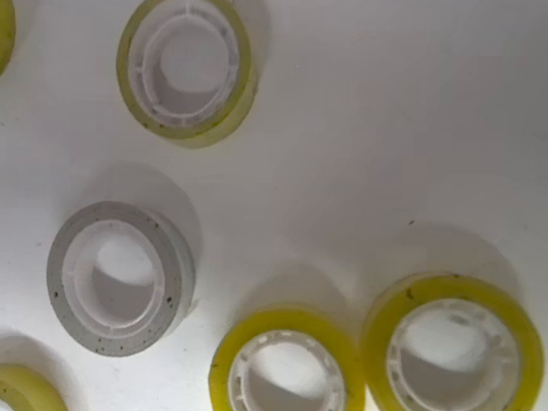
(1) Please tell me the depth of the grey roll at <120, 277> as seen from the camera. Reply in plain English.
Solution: Relative to the camera, the grey roll at <120, 277> sits at a depth of 0.177 meters.
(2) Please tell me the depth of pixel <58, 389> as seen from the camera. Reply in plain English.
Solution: Relative to the camera, pixel <58, 389> sits at a depth of 0.178 meters.
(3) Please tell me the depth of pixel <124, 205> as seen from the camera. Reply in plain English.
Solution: Relative to the camera, pixel <124, 205> sits at a depth of 0.168 meters.
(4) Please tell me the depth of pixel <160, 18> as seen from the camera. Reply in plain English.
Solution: Relative to the camera, pixel <160, 18> sits at a depth of 0.178 meters.
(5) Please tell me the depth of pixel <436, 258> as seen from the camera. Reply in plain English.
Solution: Relative to the camera, pixel <436, 258> sits at a depth of 0.175 meters.
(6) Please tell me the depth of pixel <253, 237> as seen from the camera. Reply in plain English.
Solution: Relative to the camera, pixel <253, 237> sits at a depth of 0.178 meters.
